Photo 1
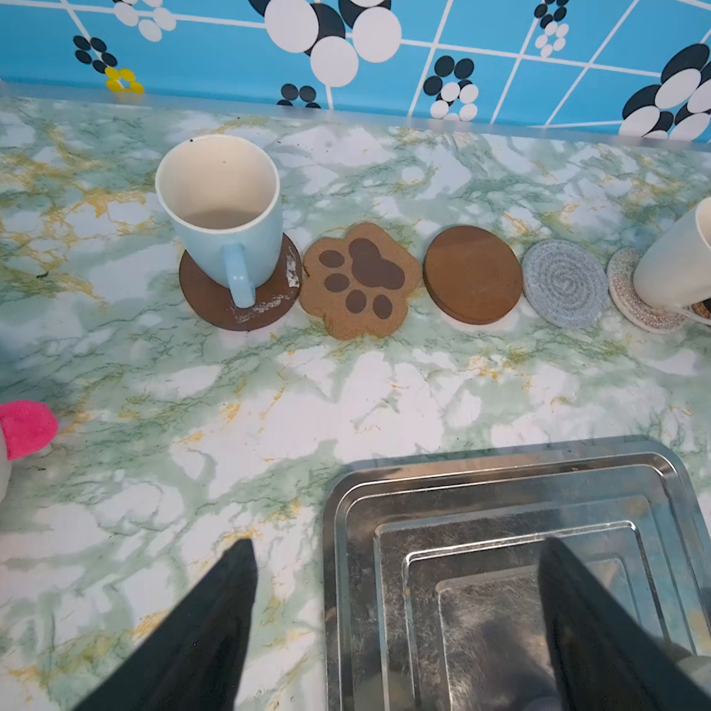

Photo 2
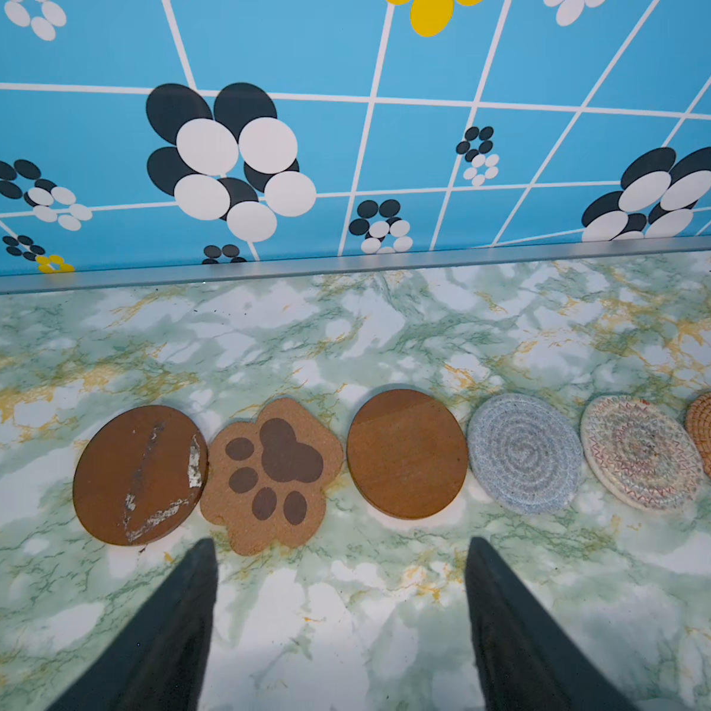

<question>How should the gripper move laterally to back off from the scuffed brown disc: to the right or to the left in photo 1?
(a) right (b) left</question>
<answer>(b) left</answer>
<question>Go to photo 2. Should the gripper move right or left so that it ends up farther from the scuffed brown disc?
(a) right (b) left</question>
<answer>(a) right</answer>
